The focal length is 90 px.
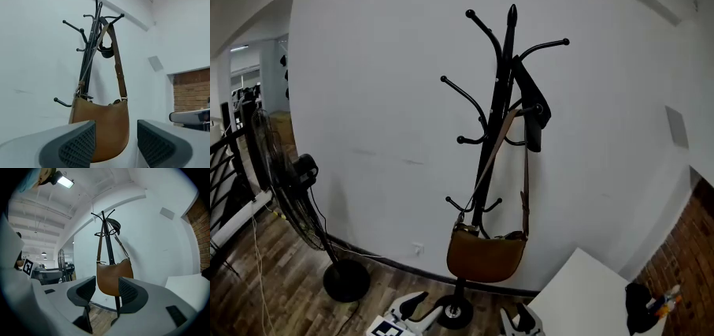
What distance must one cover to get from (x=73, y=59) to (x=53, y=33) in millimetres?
273

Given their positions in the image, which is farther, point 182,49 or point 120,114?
point 182,49

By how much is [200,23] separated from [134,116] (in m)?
1.456

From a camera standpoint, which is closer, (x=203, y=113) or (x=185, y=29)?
(x=203, y=113)

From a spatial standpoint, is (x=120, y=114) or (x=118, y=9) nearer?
(x=120, y=114)

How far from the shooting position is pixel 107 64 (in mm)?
888

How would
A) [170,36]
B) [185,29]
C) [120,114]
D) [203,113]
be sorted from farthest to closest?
[170,36], [185,29], [120,114], [203,113]

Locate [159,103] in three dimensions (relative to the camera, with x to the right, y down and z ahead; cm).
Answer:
(68.8, 26.8, 109.6)

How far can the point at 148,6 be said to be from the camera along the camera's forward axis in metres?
1.340

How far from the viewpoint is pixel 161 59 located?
1.196m

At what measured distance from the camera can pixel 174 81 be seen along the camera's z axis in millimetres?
1124

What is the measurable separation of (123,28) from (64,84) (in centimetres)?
92.2

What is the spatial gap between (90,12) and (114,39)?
2.218 ft

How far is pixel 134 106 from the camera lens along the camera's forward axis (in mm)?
992

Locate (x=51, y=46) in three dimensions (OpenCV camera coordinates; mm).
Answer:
(-420, -284, 665)

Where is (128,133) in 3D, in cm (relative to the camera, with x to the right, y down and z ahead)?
(10.4, 23.1, 40.3)

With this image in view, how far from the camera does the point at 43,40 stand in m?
0.636

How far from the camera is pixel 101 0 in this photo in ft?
2.941

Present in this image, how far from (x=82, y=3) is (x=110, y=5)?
0.366 metres

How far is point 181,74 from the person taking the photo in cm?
104.1

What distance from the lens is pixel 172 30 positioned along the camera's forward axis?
106.2 centimetres

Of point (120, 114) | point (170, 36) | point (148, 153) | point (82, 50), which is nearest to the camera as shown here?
point (148, 153)

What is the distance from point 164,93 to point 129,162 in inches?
35.93
